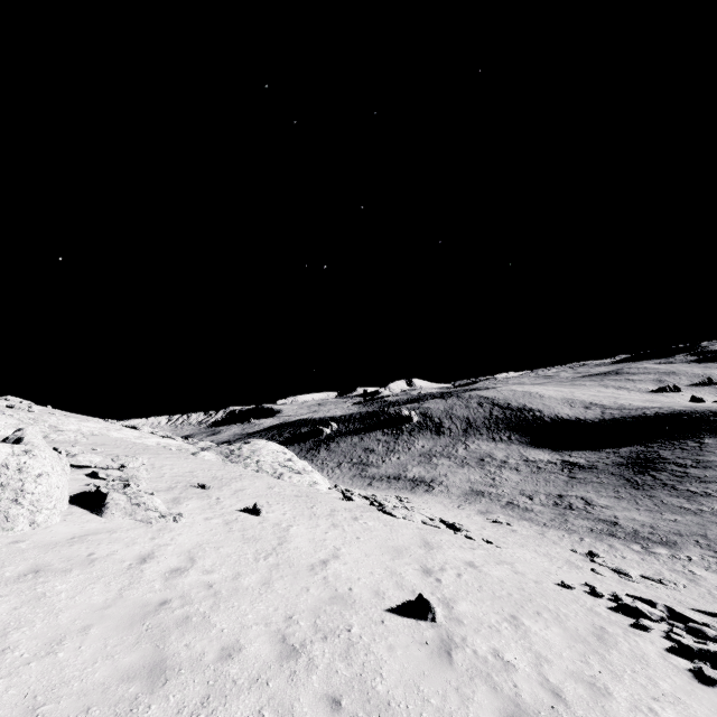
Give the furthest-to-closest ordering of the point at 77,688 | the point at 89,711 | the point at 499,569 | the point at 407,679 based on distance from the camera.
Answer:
1. the point at 499,569
2. the point at 407,679
3. the point at 77,688
4. the point at 89,711

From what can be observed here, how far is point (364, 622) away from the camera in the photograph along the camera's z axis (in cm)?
796

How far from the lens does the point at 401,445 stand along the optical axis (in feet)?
259

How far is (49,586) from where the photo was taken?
7312 mm

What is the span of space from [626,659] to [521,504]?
1386 inches

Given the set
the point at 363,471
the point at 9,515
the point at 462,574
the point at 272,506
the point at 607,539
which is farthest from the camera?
the point at 363,471

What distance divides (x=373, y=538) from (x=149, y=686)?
31.4ft

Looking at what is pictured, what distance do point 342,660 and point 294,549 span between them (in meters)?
5.13

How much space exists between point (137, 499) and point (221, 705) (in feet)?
27.1

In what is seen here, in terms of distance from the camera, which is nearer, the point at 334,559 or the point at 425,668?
the point at 425,668

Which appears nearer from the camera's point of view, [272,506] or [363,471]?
[272,506]

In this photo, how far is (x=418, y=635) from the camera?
307 inches

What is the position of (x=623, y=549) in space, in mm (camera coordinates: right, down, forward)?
(18003, 12979, 24359)

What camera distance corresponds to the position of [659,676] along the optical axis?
785 centimetres

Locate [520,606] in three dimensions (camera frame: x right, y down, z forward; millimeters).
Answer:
(4586, 7030, 10156)

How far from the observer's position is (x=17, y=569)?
7609mm

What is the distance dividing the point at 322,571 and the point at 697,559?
2602cm

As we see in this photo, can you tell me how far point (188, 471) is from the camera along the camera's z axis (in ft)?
62.8

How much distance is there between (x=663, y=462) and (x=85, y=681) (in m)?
59.8

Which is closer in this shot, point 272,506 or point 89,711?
point 89,711

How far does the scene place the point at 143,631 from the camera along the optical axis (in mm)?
6590

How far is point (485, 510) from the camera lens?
123ft

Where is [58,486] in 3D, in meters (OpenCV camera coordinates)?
(-8.40, 3.59, 10.05)
